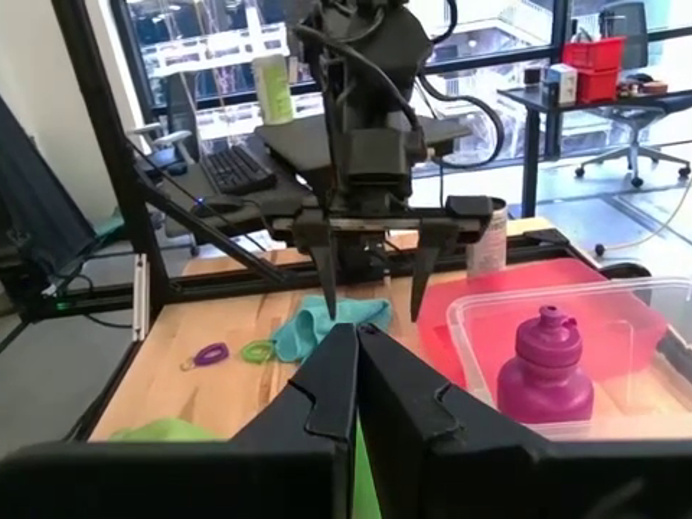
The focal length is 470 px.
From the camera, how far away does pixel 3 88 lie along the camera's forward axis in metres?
2.856

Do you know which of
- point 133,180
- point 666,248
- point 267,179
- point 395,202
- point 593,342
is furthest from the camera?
point 666,248

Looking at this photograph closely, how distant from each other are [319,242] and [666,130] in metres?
4.130

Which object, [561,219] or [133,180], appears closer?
[133,180]

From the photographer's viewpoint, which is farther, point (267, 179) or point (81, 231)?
point (81, 231)

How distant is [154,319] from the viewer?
0.820 m

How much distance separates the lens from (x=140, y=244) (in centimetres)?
79.5

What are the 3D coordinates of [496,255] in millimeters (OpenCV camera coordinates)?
(222, -5, 708)

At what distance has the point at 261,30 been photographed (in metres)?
3.370

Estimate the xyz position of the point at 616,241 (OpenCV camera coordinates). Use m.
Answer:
(1.481, -0.099, 2.660)

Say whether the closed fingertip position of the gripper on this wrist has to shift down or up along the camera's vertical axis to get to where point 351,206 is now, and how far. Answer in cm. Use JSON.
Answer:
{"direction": "up", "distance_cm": 6.1}

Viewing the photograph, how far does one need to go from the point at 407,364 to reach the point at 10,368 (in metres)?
2.738

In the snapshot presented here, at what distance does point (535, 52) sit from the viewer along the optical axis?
351.3 cm

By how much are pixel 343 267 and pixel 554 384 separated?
1.745ft

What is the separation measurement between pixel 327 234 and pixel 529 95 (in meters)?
2.615

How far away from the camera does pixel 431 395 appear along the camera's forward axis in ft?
0.232

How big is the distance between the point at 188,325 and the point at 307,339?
0.245m

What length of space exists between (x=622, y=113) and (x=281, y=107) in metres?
2.902

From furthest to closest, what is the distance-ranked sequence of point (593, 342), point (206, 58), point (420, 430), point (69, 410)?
point (206, 58), point (69, 410), point (593, 342), point (420, 430)

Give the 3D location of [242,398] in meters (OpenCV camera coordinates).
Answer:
(-0.137, 0.183, 0.608)

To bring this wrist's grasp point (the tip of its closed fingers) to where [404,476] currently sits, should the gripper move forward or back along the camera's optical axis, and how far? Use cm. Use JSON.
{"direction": "back", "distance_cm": 4.0}

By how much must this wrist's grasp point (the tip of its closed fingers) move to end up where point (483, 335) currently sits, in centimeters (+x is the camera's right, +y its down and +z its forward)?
(13.8, 6.0, 38.4)

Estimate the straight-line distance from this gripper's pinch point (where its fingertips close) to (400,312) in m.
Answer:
0.650

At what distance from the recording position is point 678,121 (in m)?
3.580

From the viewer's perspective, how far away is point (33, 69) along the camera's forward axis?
2.951m

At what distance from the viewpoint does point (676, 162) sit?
342.0 centimetres

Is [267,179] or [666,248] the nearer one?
[267,179]
